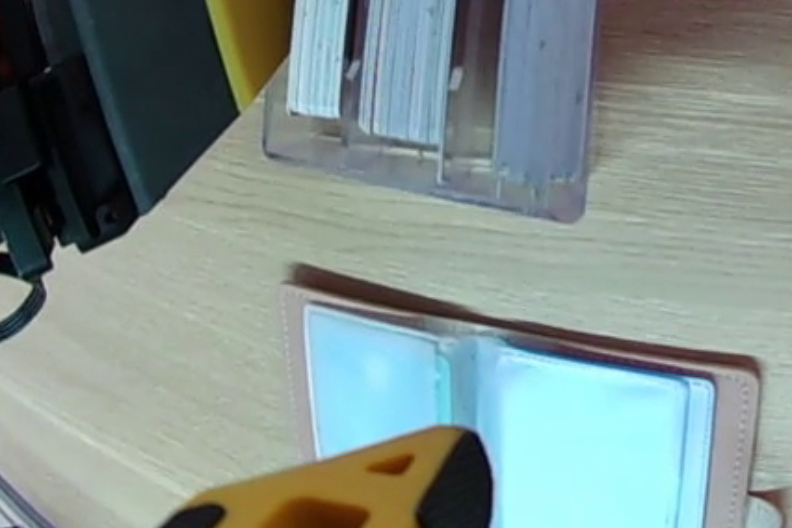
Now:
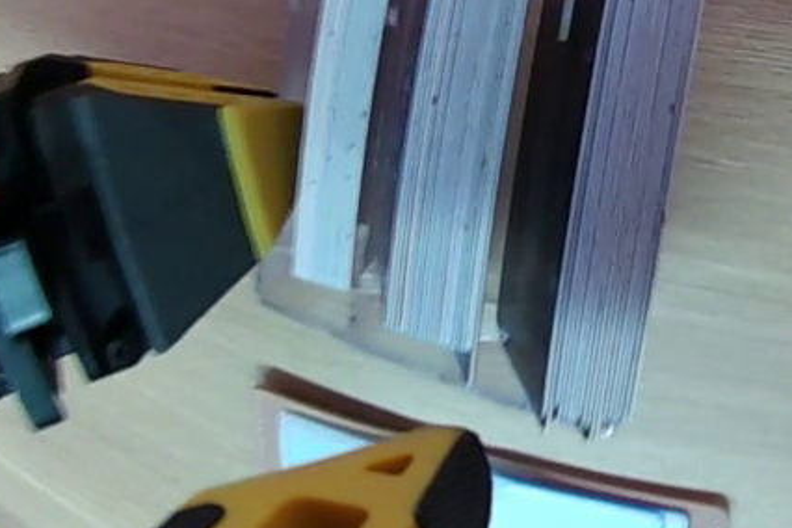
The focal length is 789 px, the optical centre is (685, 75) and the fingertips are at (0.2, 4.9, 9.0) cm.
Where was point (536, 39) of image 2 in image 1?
out of view
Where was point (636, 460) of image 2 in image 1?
[655, 318]
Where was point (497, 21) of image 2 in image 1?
out of view
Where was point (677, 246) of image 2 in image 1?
[680, 77]
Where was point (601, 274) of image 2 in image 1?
[539, 11]
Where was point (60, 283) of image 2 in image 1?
[53, 148]
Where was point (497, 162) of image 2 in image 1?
out of view
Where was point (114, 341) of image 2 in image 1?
[103, 205]
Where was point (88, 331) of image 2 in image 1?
[78, 197]
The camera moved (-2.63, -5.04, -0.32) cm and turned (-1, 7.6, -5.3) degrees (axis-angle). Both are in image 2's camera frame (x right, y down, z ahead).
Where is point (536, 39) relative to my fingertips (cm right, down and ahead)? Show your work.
Same point in image 1: out of view, so can't triangulate
Depth by eye ≈ 15.2 cm
Right of the camera = (x - centre x) · depth / focal length = (536 - 685) · 15.2 / 789 = -2.9 cm
Down from the camera = (y - centre y) · depth / focal length = (39 - 75) · 15.2 / 789 = -0.7 cm
From the fingertips = (right, down, depth) - fingertips = (-2.9, -0.7, 15.2) - (0.2, 4.9, 9.0) = (-3.1, -5.6, 6.2) cm
Between the fingers? no
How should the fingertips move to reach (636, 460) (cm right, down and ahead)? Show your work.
Same point in image 1: (655, 318)
Lens distortion: too large to triangulate
Depth by eye ≈ 20.9 cm
Right of the camera ≈ -1.4 cm
Down from the camera ≈ 11.3 cm
From the fingertips = (right, down, depth) - fingertips = (-1.4, 11.3, 20.9) - (0.2, 4.9, 9.0) = (-1.6, 6.4, 11.9) cm
Between the fingers? no
